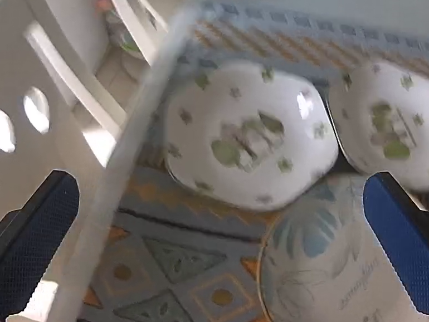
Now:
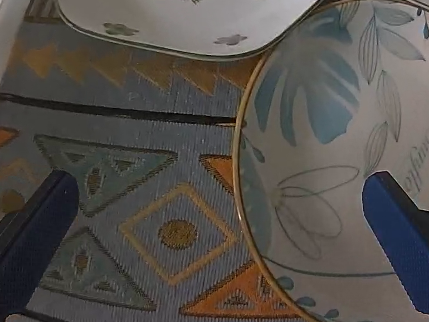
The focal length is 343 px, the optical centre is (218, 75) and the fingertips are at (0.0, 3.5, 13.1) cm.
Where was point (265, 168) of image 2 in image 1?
[274, 268]
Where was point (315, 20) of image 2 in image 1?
[314, 191]
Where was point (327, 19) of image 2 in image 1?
[321, 190]
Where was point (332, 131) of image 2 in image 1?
[316, 251]
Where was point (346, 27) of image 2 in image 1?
[333, 193]
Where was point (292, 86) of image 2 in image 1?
[295, 226]
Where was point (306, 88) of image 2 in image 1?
[303, 228]
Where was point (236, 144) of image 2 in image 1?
[261, 254]
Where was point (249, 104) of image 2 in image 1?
[270, 234]
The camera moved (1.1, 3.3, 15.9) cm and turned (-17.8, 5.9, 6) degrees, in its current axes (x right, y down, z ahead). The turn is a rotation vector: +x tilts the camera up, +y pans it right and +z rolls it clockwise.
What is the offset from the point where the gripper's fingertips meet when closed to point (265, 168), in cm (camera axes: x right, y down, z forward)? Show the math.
Match in image 1: (274, 268)
Lens distortion: too large to triangulate
Depth by eye ≈ 16.5 cm
Right of the camera = (x - centre x) * depth / focal length = (265 - 218) * 16.5 / 343 = 2.3 cm
Down from the camera = (y - centre y) * depth / focal length = (168 - 75) * 16.5 / 343 = 4.5 cm
Offset = (right, down, depth) - fingertips = (2.3, 4.5, 16.5) - (0.0, 3.5, 13.1) = (2.3, 1.0, 3.4) cm
If I closed now, would that point be between the fingertips? no
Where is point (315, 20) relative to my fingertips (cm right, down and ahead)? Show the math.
Match in image 1: (314, 191)
Lens distortion: too large to triangulate
Depth by eye ≈ 18.8 cm
Right of the camera ≈ 5.5 cm
Down from the camera ≈ -3.1 cm
Offset = (right, down, depth) - fingertips = (5.5, -3.1, 18.8) - (0.0, 3.5, 13.1) = (5.5, -6.6, 5.7) cm
If I closed now, would that point be between the fingertips? no
